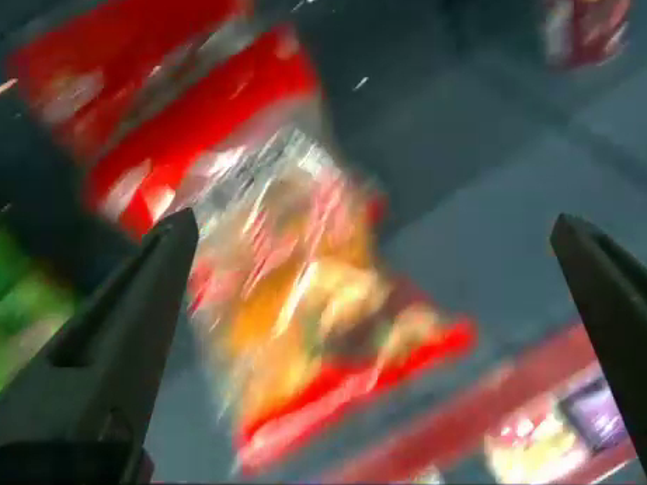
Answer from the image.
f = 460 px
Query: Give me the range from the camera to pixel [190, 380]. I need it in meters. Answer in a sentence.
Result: In camera coordinates, pixel [190, 380] has a depth of 0.389 m.
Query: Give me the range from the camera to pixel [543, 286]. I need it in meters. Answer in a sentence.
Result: In camera coordinates, pixel [543, 286] has a depth of 0.294 m.
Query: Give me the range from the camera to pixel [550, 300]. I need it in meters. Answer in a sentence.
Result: In camera coordinates, pixel [550, 300] has a depth of 0.286 m.
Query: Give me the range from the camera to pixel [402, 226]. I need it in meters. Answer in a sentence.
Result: In camera coordinates, pixel [402, 226] has a depth of 0.379 m.
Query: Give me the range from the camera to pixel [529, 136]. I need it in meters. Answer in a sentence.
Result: In camera coordinates, pixel [529, 136] has a depth of 0.374 m.
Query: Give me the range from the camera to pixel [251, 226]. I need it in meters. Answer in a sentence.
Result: In camera coordinates, pixel [251, 226] has a depth of 0.318 m.
